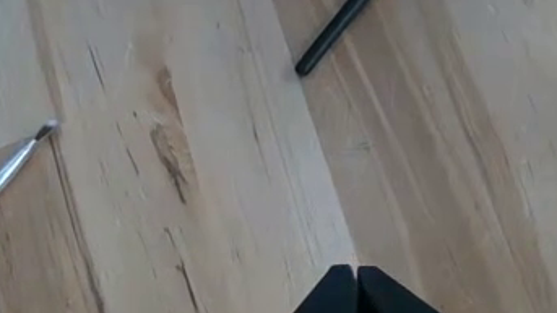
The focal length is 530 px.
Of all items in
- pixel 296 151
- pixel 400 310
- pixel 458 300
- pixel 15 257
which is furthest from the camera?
pixel 15 257

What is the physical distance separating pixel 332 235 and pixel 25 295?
11.4cm

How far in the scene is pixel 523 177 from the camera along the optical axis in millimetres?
153

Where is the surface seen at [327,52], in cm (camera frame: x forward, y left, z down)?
(17.9, -1.7, -3.5)

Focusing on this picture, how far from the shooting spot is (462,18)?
169 millimetres

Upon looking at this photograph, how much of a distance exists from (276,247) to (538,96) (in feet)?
0.308

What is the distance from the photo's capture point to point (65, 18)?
21.2 centimetres

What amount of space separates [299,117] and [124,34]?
0.251 feet

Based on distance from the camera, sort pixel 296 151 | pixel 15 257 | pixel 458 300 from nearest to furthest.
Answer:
1. pixel 458 300
2. pixel 296 151
3. pixel 15 257

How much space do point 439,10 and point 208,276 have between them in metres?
0.115

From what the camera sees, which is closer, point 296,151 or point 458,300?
point 458,300

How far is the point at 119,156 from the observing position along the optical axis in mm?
193

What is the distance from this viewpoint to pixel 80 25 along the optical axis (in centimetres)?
21.0

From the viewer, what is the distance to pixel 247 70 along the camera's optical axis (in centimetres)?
18.6

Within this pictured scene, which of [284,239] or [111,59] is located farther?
[111,59]

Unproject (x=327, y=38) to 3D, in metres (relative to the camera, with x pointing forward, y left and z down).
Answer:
(0.178, -0.017, -0.039)

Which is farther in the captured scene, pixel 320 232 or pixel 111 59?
pixel 111 59

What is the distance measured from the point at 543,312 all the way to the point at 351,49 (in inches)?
3.98

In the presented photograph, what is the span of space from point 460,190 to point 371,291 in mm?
81

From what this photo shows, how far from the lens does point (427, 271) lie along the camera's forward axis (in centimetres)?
15.5

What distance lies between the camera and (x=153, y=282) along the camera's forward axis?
0.179 meters

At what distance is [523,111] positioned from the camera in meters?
0.158

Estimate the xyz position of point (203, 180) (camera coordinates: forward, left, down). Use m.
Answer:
(0.182, 0.025, 0.009)
